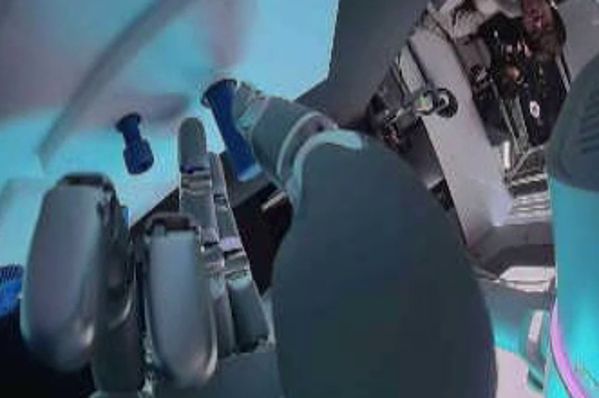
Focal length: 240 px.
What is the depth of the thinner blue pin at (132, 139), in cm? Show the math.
Real span ≈ 2.2 cm
Opposite edges: (125, 117), (143, 170)
Apparent span = √((143 - 125)² + (170 - 117)²) = 56 px
Distance = focal length × real span / apparent span = 240 × 2.2 / 56 = 9.4 cm
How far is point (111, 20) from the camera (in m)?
0.06
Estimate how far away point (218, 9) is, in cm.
8.2
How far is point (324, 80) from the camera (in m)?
0.23
